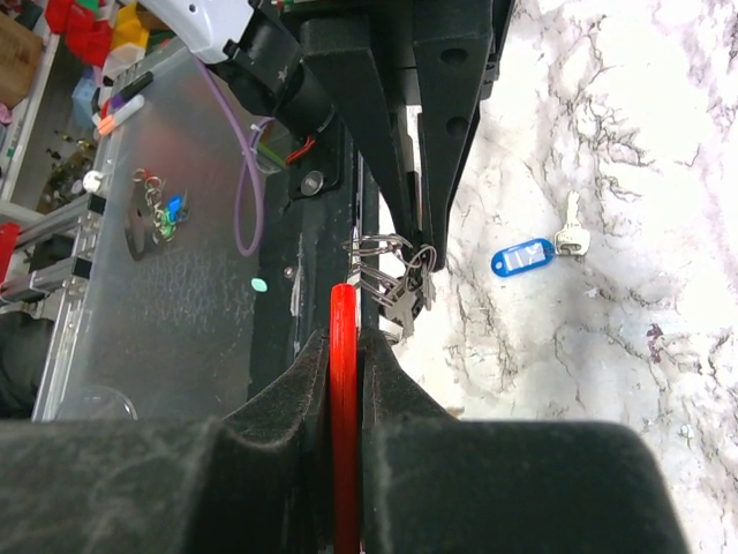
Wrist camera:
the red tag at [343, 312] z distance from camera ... 11.0 centimeters
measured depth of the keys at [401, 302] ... 19.7 centimeters
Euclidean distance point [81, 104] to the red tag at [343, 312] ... 275.8 centimeters
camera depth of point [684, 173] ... 30.7 centimeters
